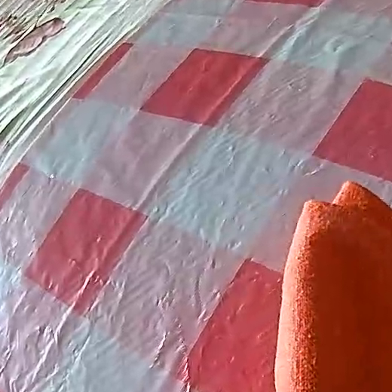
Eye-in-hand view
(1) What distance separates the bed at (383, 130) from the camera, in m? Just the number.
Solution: 0.198
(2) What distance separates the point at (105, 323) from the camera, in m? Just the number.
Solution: 0.198
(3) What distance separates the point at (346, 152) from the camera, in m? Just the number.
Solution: 0.198
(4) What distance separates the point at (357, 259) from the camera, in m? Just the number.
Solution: 0.130
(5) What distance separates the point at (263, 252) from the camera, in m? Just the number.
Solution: 0.186
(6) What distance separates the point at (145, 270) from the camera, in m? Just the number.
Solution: 0.205
